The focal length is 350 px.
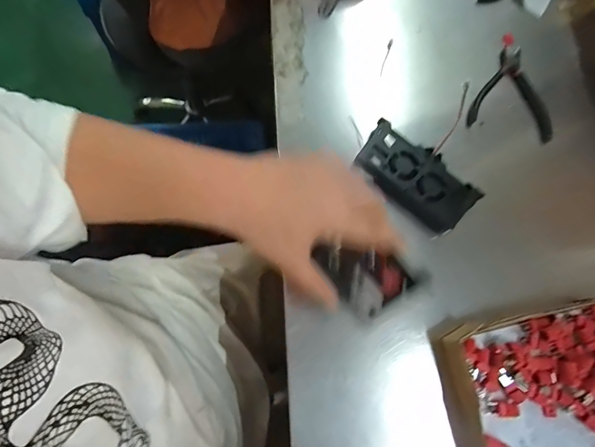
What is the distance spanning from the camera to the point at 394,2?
51.6cm

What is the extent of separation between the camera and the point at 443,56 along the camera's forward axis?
20.25 inches

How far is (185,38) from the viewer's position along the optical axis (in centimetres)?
69.1

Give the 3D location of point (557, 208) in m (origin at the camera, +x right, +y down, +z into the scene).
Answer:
(0.531, -0.031, 0.720)

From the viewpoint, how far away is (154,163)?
0.289 meters

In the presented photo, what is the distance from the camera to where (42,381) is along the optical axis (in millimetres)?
201

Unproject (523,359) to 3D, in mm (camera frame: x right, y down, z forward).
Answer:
(231, 139, 360)

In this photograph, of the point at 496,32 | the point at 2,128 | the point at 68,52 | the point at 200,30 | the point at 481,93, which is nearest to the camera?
the point at 2,128

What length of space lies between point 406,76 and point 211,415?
0.488m

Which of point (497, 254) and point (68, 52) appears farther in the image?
point (68, 52)

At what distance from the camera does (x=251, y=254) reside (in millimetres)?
531

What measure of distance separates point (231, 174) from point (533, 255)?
2.274 ft

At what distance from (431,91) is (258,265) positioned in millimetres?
355

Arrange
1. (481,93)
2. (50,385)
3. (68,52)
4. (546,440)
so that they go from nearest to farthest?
1. (50,385)
2. (546,440)
3. (481,93)
4. (68,52)

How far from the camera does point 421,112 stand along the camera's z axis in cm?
49.8

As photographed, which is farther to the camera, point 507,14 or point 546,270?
point 546,270

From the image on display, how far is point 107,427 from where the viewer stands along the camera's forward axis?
0.234 m

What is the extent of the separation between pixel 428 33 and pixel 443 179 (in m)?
0.246

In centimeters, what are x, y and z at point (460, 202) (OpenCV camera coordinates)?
(18.6, -2.4, 40.2)

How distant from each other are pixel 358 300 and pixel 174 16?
65.5 centimetres

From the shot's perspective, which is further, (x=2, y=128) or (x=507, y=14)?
(x=507, y=14)

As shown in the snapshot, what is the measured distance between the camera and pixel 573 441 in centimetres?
36.7

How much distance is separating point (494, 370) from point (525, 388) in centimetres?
3.6
